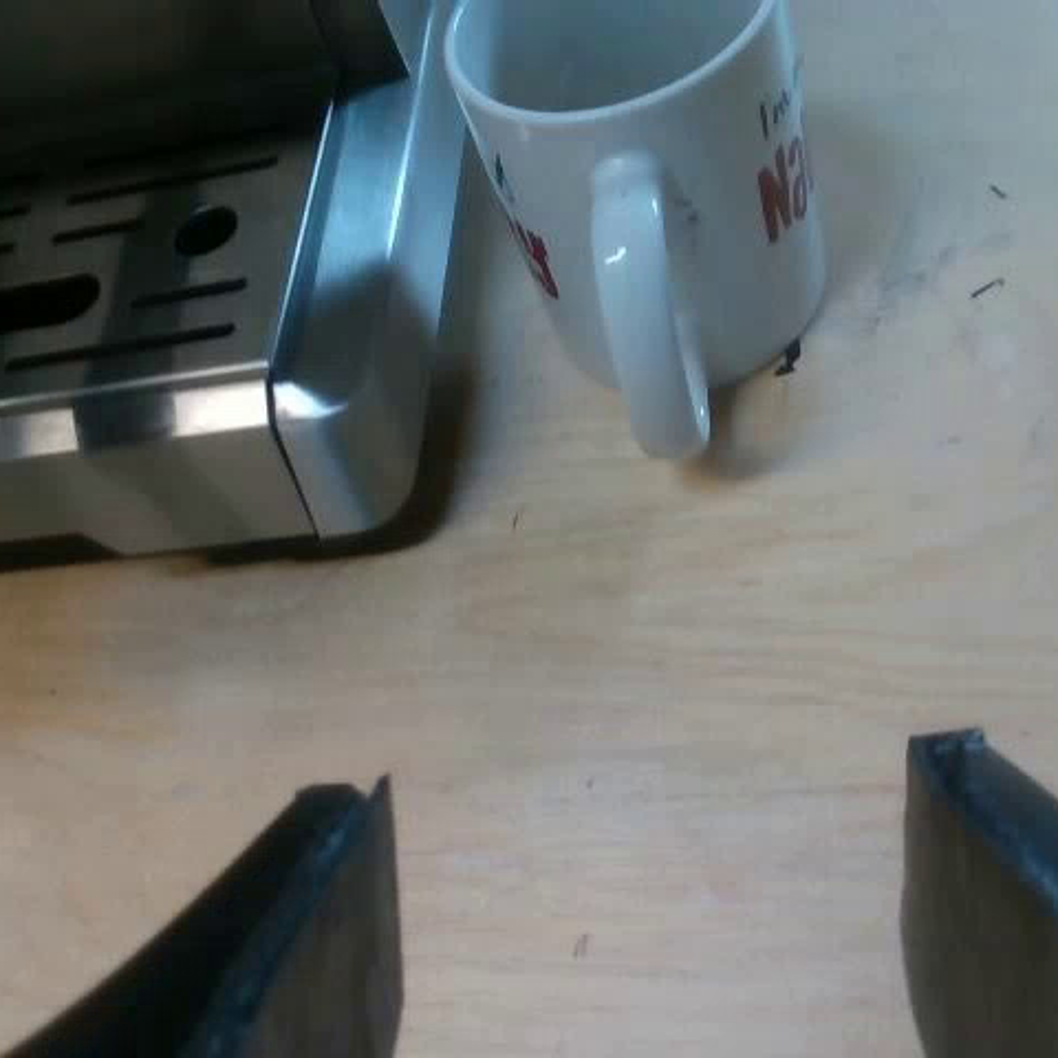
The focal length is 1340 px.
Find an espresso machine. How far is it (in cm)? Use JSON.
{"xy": [170, 210], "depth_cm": 38.1}
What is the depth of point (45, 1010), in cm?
31.6
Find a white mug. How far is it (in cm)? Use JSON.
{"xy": [635, 126], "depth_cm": 29.9}
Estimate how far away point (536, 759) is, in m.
0.322
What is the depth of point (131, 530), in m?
0.362
